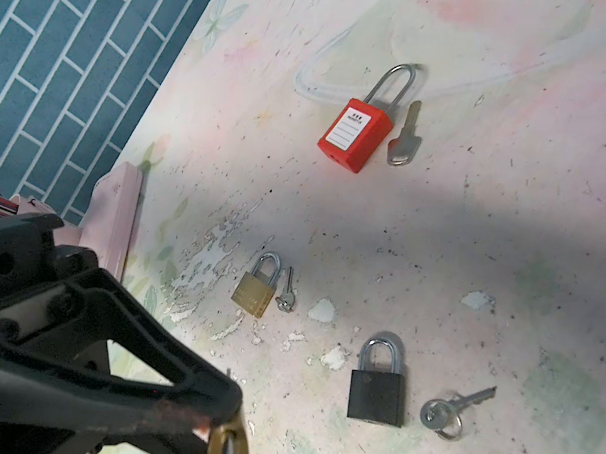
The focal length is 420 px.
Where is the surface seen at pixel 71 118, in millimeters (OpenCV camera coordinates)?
(-376, -165, 647)

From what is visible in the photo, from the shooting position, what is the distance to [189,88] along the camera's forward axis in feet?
1.967

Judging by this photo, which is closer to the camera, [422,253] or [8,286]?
[8,286]

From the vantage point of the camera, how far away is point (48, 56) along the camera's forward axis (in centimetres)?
60.0

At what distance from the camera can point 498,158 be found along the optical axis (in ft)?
0.997

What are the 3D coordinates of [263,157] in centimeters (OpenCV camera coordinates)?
(-4.3, -6.4, 43.8)

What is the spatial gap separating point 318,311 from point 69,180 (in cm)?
55.2

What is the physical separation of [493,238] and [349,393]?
12.4 centimetres

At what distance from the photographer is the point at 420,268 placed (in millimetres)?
297

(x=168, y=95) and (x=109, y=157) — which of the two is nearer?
(x=168, y=95)

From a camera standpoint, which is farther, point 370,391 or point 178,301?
point 178,301

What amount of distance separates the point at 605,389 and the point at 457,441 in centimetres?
7.0

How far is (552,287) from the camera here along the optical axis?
0.254 m

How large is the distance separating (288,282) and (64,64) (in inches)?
20.71

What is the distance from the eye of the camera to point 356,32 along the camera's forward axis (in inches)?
17.32

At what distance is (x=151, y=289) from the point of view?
1.481ft

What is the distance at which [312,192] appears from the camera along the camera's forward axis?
379 mm

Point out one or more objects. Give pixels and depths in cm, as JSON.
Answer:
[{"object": "red padlock", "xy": [353, 132], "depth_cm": 35.6}, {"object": "table", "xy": [589, 259], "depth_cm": 25.2}]
